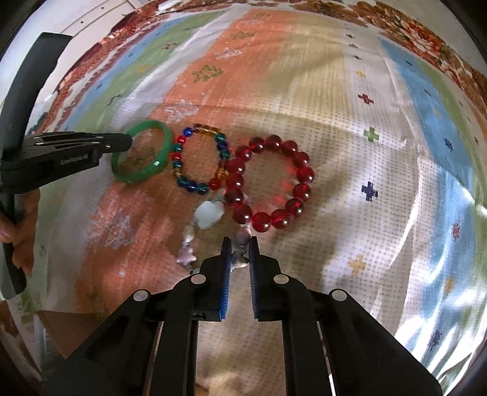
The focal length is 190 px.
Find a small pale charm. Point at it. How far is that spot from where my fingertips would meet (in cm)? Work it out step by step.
Where the fingertips would meet: at (244, 251), depth: about 12.9 cm
Small pale charm: at (208, 213), depth: about 13.0 cm
Ahead = object depth - fingertip depth = 13.0 - 12.9 = 0.1 cm
Right of the fingertips: about -2.5 cm
Down from the fingertips: about -2.7 cm
Straight-line distance = sqrt(ahead^2 + right^2 + down^2) = sqrt(0.1^2 + (-2.5)^2 + (-2.7)^2) = 3.7 cm
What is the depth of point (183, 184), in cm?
14.3
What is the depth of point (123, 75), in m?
0.238
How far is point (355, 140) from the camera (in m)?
0.135
